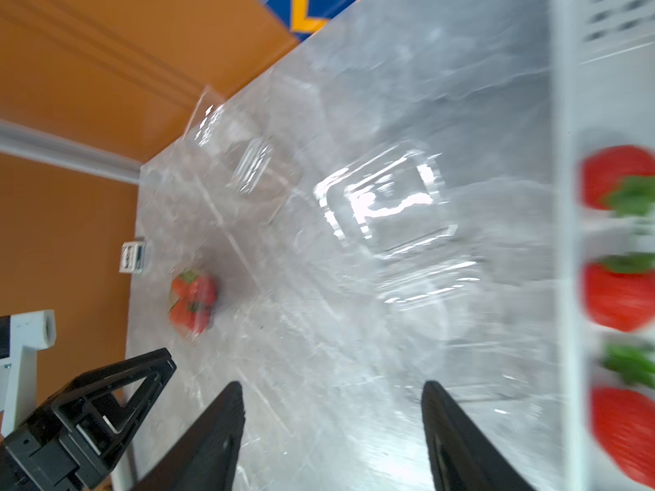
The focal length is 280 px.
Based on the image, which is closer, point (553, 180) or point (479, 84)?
point (553, 180)

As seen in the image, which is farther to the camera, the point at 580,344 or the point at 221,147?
the point at 221,147

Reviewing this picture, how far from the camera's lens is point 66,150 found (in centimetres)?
65.8

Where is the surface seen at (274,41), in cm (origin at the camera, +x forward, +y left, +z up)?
(42.0, 8.0, 29.4)

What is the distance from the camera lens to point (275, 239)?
38.3 centimetres

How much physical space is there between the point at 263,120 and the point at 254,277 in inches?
8.86

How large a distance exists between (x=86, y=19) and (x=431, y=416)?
1.911 feet

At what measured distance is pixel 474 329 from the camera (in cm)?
22.2

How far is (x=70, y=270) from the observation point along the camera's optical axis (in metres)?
0.65

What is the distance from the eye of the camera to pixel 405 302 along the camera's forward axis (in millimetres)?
260

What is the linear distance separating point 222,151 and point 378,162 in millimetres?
318

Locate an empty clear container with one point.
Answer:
(382, 199)

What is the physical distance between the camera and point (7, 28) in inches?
15.30

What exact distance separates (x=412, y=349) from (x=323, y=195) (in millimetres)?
187

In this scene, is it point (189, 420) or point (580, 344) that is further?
point (189, 420)

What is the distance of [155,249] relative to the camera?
0.63 metres

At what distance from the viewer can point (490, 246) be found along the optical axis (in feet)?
0.72

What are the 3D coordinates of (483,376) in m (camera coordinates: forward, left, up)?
(0.214, -0.122, -0.095)
